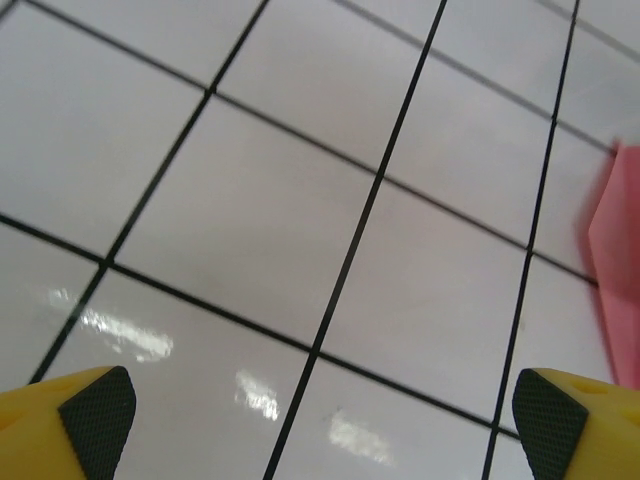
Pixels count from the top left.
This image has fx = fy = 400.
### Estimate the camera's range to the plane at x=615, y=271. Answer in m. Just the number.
0.241

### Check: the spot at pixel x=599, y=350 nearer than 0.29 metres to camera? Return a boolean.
true

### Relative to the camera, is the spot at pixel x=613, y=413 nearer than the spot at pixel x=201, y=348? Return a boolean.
true

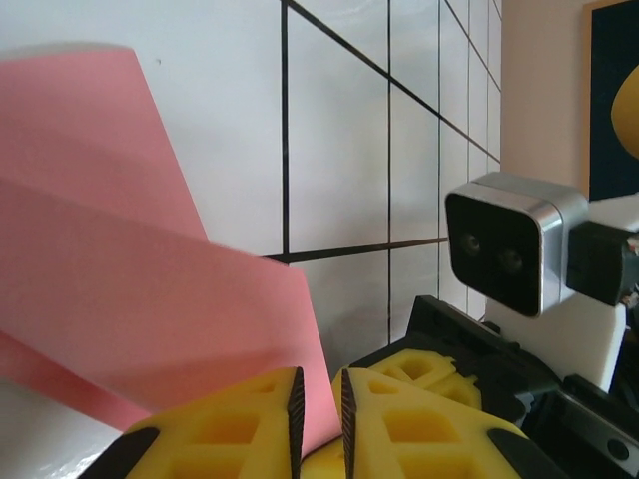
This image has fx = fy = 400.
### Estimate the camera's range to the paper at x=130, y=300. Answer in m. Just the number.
0.097

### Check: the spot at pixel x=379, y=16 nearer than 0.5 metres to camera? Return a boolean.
true

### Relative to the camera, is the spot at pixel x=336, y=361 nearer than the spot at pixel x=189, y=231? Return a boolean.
false

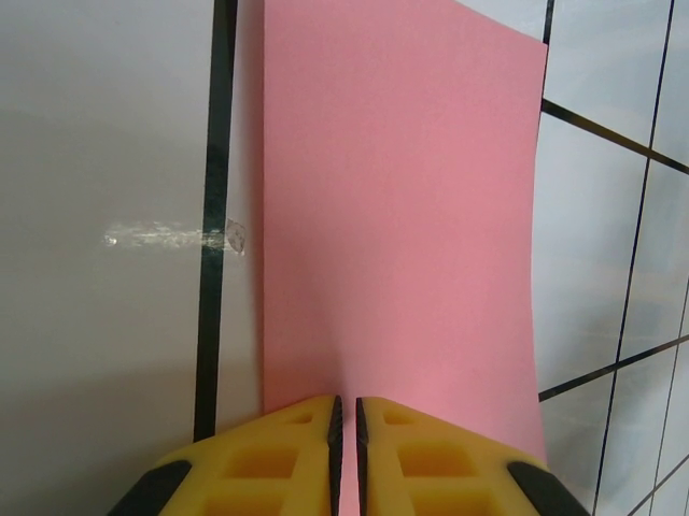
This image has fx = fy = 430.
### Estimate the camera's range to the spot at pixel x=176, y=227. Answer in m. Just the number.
0.069

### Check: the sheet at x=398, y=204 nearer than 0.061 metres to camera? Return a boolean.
false

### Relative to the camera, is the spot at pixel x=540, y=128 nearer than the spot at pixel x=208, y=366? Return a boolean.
false

